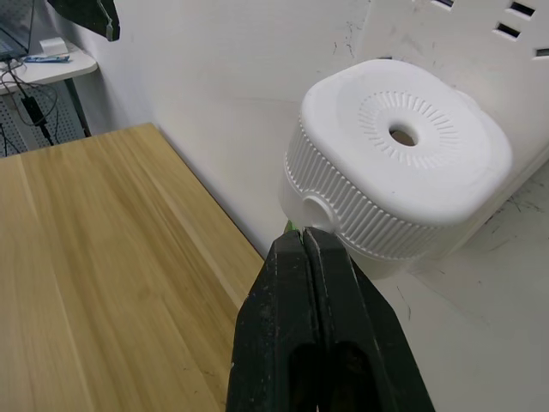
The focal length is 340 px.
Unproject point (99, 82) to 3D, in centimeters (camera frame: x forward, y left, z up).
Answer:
(86.5, 45.4, 31.5)

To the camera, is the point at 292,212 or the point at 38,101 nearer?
the point at 292,212

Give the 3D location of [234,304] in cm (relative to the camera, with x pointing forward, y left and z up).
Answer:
(32.5, 3.9, -9.7)

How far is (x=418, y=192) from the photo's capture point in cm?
8.4

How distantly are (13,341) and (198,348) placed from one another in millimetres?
153

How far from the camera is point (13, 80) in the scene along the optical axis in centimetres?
84.2

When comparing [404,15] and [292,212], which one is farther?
[404,15]

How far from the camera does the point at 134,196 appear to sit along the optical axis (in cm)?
42.4

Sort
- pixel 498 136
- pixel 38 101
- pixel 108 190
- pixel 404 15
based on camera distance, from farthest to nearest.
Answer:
pixel 38 101
pixel 108 190
pixel 404 15
pixel 498 136

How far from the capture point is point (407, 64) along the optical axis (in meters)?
0.111

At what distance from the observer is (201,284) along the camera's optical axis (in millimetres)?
337

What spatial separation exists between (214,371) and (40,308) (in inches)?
6.67

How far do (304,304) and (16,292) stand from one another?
354 mm

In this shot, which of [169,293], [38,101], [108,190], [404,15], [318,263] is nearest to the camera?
[318,263]

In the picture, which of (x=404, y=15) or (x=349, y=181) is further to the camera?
(x=404, y=15)

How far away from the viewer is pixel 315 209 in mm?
98

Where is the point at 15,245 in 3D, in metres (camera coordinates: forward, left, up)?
(0.352, 0.274, -0.044)

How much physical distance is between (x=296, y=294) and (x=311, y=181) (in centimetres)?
3.9

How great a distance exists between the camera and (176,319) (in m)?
0.306

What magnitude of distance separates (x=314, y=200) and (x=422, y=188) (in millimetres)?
29

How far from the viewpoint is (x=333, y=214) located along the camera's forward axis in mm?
94

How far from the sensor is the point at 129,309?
309 millimetres

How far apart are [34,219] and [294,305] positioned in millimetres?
423
